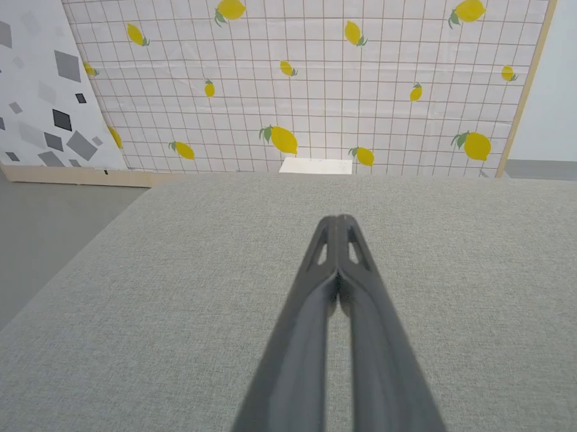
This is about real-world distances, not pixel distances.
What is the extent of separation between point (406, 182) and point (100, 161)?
3.709ft

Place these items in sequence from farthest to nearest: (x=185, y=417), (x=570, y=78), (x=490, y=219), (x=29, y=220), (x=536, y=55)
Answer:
(x=29, y=220)
(x=570, y=78)
(x=536, y=55)
(x=490, y=219)
(x=185, y=417)

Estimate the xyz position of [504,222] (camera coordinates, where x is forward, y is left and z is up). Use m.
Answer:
(0.323, -0.245, -0.007)

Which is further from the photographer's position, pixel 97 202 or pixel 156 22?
pixel 97 202

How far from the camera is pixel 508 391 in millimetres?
189

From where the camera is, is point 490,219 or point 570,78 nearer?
point 490,219

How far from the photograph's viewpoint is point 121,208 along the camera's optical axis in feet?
3.661

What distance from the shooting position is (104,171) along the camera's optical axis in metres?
1.184

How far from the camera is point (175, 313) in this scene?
0.281 metres

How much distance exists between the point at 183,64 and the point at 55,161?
2.229ft

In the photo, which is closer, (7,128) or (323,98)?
(323,98)

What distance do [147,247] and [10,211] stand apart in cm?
116.6

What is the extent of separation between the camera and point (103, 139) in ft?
3.589

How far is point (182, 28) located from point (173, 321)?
82.5 centimetres

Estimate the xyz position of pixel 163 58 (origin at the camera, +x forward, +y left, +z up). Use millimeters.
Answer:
(881, 351, 445)

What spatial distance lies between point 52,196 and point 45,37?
578 millimetres

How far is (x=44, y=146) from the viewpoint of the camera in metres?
1.161

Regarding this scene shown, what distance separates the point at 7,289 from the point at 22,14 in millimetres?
755

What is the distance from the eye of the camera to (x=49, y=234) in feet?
3.394

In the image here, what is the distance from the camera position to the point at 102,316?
0.290m

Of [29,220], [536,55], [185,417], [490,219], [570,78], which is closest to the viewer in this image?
[185,417]

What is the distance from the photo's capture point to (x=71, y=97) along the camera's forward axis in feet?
3.311

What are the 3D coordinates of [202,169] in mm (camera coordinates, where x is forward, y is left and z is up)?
(1085, 296, 161)
